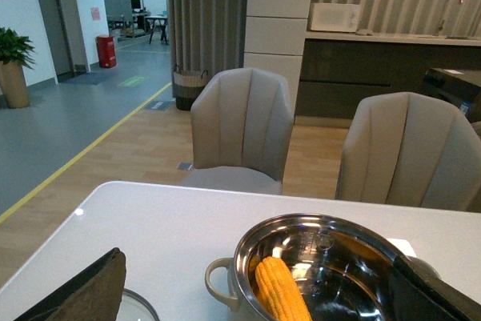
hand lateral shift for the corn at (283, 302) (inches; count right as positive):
2.4
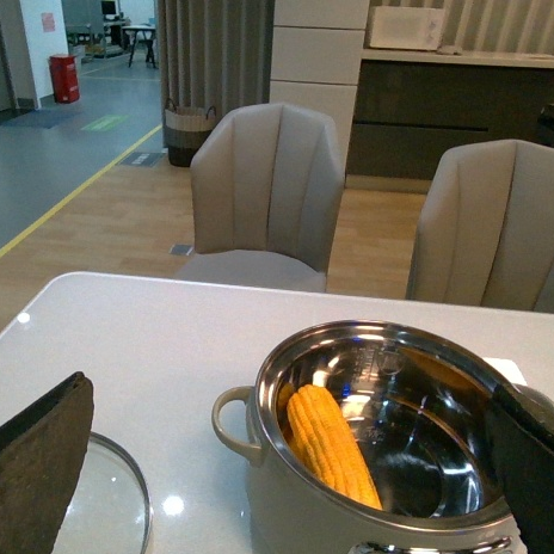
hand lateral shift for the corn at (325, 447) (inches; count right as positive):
2.3
